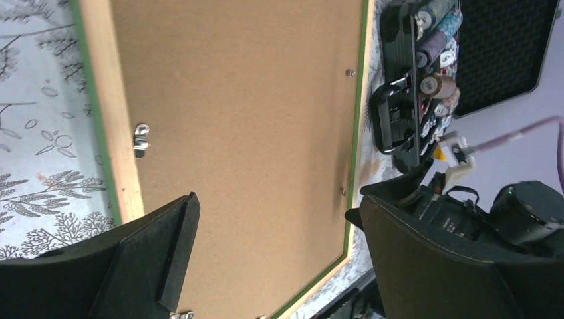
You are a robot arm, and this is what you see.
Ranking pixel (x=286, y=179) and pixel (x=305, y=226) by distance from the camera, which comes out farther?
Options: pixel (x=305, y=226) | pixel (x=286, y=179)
pixel (x=305, y=226)
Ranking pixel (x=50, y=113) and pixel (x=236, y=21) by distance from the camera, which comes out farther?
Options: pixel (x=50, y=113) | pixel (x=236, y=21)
pixel (x=236, y=21)
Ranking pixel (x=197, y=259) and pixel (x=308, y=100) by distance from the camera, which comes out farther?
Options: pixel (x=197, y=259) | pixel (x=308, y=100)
pixel (x=308, y=100)
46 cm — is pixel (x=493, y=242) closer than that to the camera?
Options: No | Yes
Yes
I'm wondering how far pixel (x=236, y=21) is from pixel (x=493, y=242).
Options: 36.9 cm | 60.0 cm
36.9 cm
